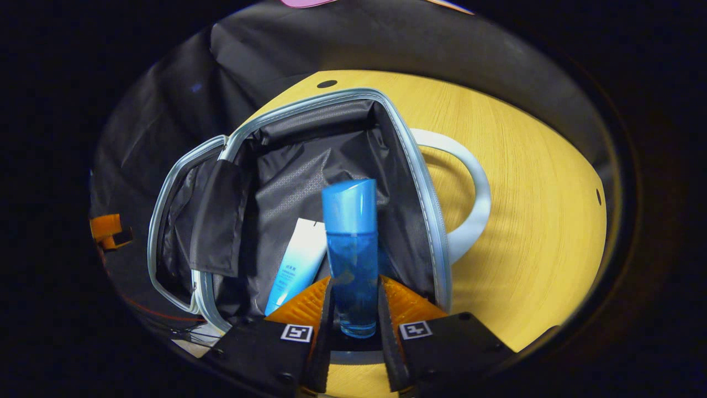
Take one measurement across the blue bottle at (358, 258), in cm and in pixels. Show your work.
Physical size ≈ 3.2 cm
Endpoints: (328, 260), (377, 258)
Apparent size = √((377 - 328)² + (260 - 258)²) = 49 px
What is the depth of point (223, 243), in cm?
15.7
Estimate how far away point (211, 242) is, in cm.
14.4
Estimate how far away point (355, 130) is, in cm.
24.1
